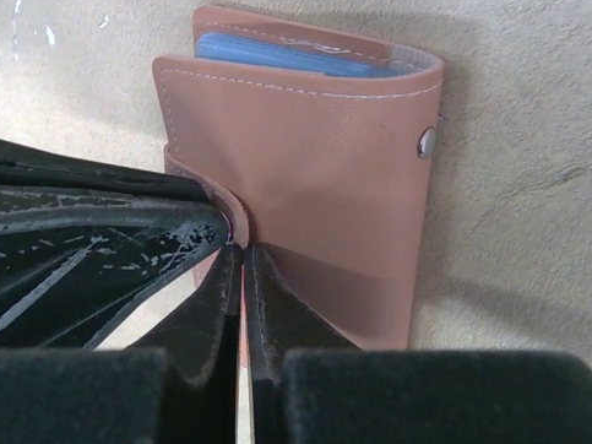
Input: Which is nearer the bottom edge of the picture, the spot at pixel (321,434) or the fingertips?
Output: The spot at pixel (321,434).
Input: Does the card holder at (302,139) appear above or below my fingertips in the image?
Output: Above.
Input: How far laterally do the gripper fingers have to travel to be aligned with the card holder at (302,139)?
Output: Right by 0.5 inches.
